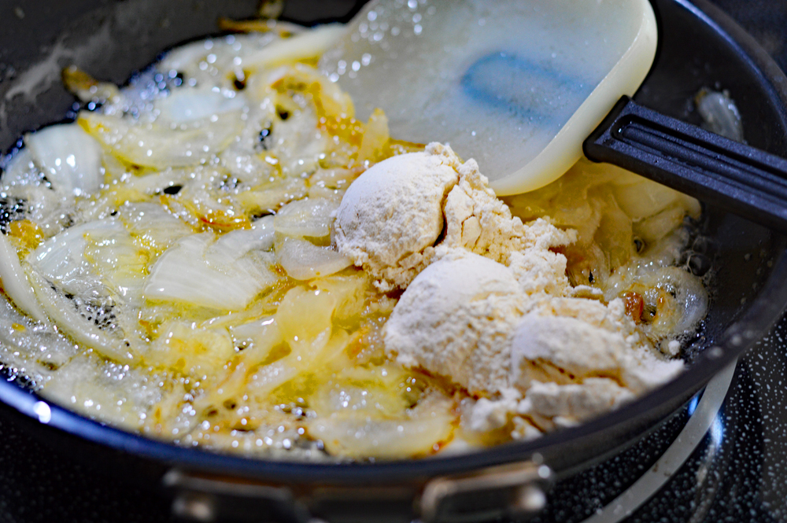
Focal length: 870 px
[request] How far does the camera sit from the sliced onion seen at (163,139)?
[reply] About 292 millimeters.
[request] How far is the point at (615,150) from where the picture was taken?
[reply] About 245 millimeters.
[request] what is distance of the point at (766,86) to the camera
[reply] About 256 millimeters.
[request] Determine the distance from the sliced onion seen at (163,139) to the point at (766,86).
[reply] About 191 millimeters.
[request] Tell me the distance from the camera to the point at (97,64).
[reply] About 321 millimeters.
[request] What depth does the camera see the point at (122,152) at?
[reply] About 287 millimeters.
